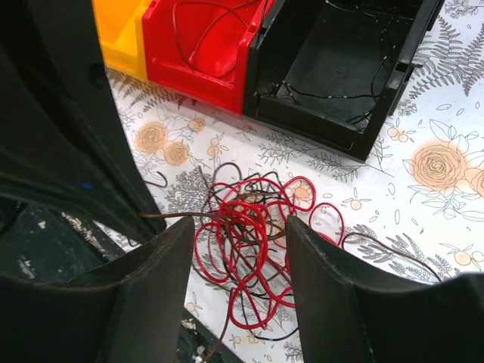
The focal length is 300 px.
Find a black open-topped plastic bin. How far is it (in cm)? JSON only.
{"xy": [320, 52], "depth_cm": 31.0}
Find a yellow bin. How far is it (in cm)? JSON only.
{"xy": [118, 17], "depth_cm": 38.3}
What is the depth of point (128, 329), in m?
0.062
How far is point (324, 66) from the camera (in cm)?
30.5
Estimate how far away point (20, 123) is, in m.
0.084
